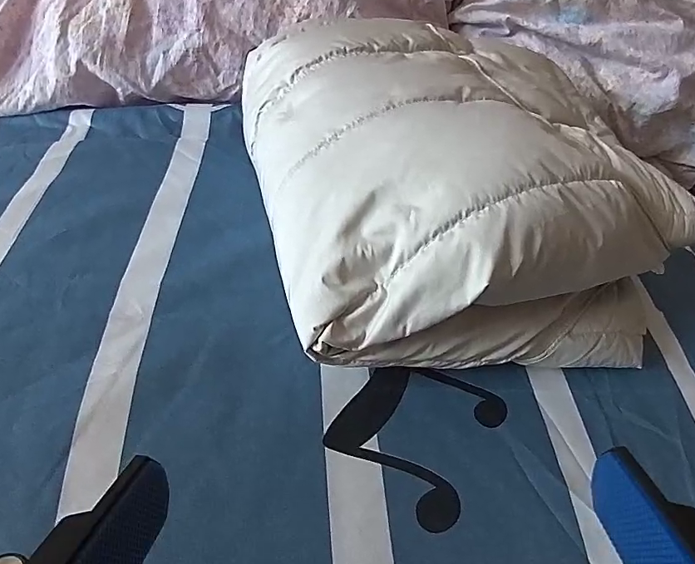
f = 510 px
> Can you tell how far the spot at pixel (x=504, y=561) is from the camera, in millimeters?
The spot at pixel (x=504, y=561) sits about 212mm away.
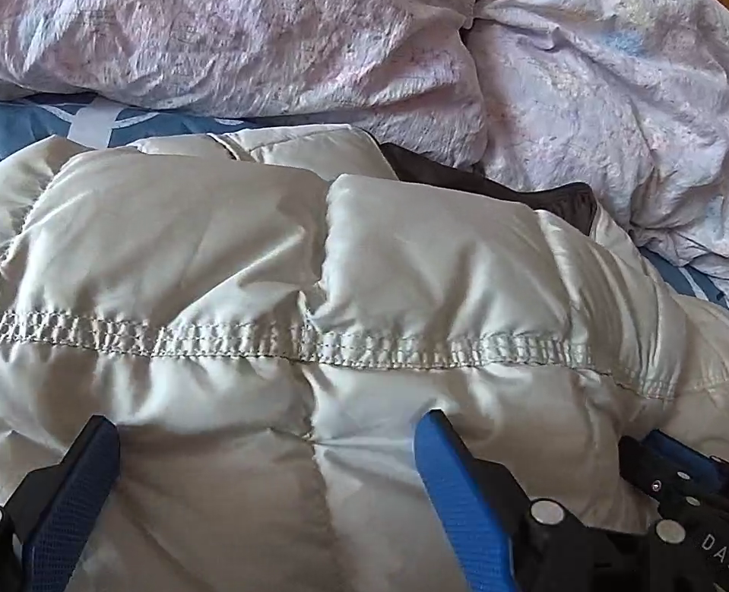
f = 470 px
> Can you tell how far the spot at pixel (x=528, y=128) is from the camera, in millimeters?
The spot at pixel (x=528, y=128) sits about 346mm away.
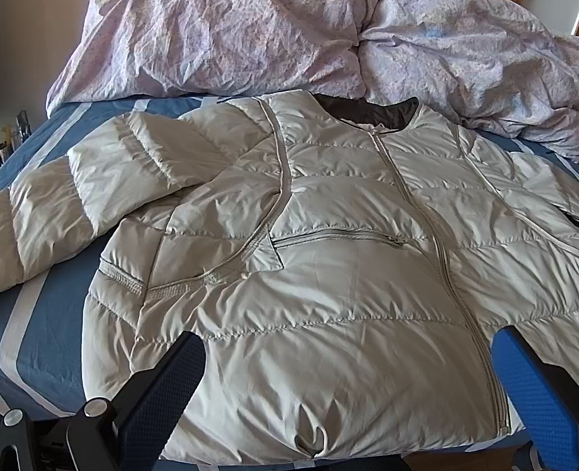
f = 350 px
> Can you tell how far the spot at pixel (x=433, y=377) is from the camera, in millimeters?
The spot at pixel (x=433, y=377) sits about 200mm away.
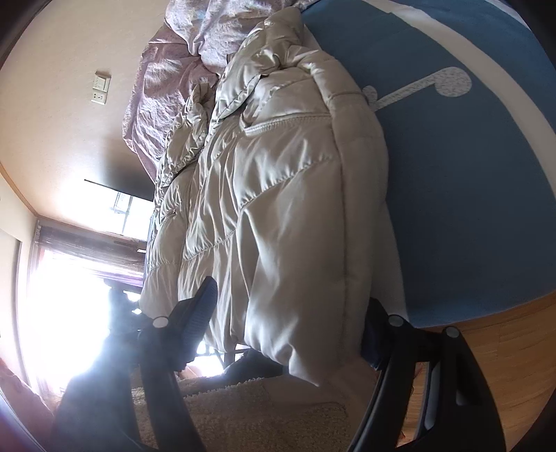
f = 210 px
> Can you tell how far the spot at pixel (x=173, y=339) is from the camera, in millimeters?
The spot at pixel (x=173, y=339) sits about 68mm away.
